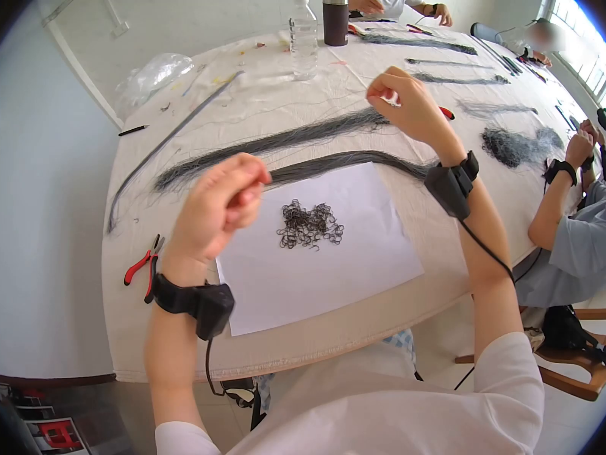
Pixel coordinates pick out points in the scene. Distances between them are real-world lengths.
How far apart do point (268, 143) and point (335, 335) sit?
34.9 centimetres

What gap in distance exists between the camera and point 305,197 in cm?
36.9

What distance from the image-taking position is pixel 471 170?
22.5 cm

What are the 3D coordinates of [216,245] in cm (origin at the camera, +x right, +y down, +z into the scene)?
(-8.9, 1.8, 22.8)

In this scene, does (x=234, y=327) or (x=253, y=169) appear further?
(x=234, y=327)

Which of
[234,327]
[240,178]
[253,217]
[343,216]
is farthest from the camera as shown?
[343,216]

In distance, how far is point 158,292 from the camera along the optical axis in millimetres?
200

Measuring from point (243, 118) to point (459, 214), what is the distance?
1.432 feet

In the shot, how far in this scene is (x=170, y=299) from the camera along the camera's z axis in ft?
0.659

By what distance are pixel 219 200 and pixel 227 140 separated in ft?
0.936

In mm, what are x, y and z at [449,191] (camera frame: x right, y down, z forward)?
(165, -41, 222)

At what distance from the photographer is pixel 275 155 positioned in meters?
0.405

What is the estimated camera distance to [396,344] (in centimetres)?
44.9

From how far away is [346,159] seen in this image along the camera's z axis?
387 millimetres

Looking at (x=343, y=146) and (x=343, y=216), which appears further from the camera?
(x=343, y=146)

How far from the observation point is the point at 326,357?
0.279 m

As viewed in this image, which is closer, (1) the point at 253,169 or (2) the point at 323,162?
(1) the point at 253,169

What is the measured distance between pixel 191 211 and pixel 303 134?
0.971 feet

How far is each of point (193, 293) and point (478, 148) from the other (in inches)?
23.20

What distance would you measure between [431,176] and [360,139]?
0.211 metres

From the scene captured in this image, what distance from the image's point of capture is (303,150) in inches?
16.00

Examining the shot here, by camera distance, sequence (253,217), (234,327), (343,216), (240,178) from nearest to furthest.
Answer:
(240,178) < (253,217) < (234,327) < (343,216)

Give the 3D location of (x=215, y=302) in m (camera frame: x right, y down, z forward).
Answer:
(-0.083, 0.072, 0.202)
